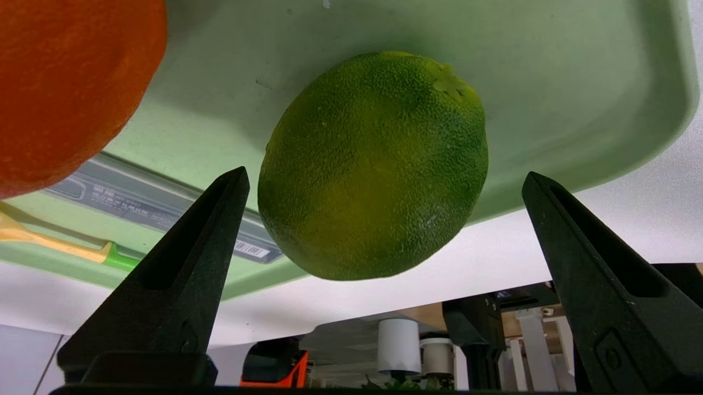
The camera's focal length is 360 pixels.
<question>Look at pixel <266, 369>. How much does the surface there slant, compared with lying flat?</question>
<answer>roughly 62 deg</answer>
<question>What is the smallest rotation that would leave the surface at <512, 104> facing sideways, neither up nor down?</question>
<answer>roughly 90 deg</answer>
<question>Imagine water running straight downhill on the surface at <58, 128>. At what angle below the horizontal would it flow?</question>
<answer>roughly 64 deg</answer>
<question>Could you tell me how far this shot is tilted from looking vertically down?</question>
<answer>roughly 57 deg</answer>
